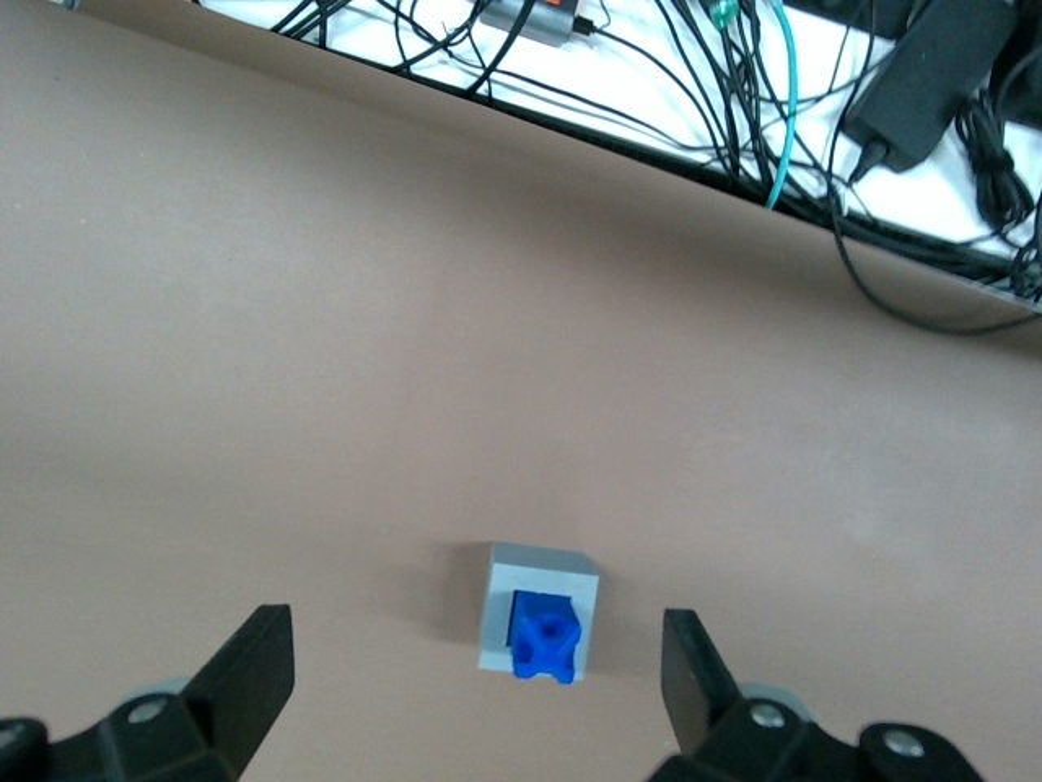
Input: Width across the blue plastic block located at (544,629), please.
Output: 0.05 meters
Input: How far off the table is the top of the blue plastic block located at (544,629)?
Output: 0.15 meters
